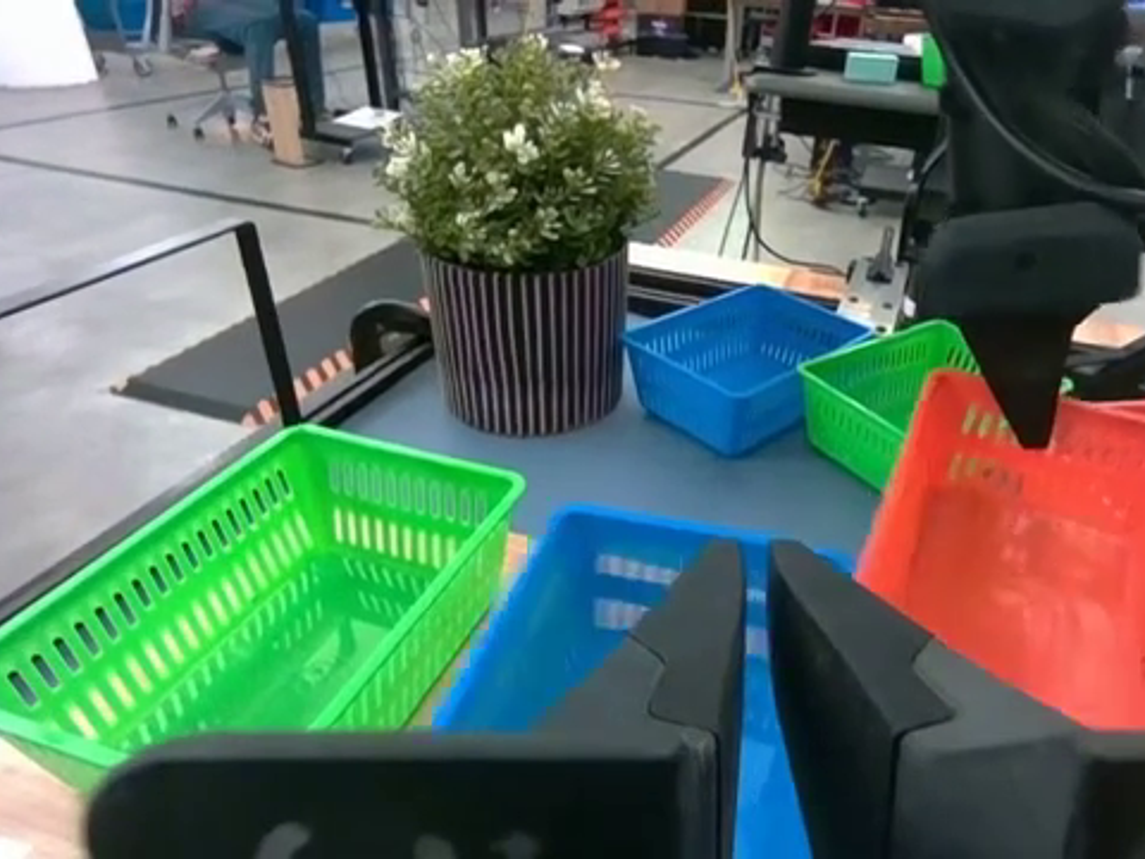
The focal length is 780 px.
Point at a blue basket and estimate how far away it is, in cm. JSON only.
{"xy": [714, 354], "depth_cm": 59.7}
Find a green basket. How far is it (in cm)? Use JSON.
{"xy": [280, 612], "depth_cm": 33.0}
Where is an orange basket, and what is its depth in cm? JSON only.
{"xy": [1048, 552], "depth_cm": 31.1}
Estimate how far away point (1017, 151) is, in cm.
25.2
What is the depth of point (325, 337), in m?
2.23
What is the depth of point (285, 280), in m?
2.54
